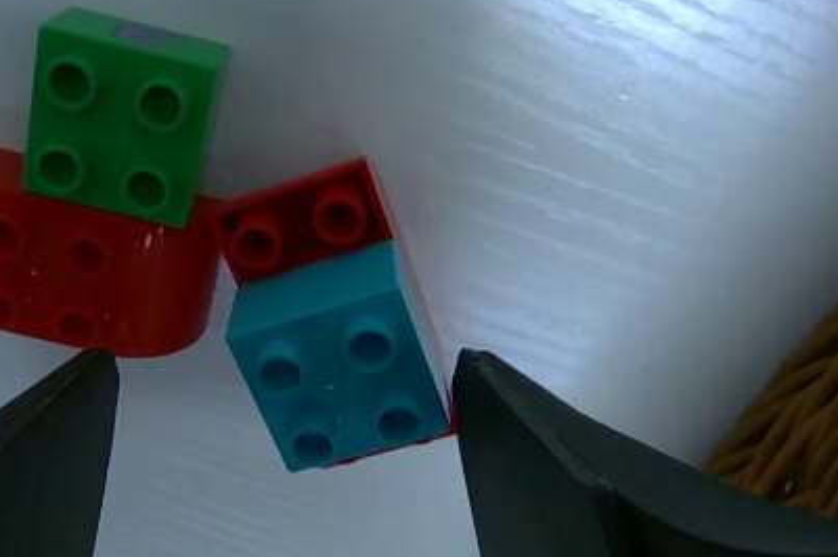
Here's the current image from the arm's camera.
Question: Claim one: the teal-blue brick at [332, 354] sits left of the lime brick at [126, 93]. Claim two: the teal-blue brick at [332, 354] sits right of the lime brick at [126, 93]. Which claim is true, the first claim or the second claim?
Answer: the second claim

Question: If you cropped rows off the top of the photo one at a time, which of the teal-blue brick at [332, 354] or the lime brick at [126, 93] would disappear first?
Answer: the lime brick

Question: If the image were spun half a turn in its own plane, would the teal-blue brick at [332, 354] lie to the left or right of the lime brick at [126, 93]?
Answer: left

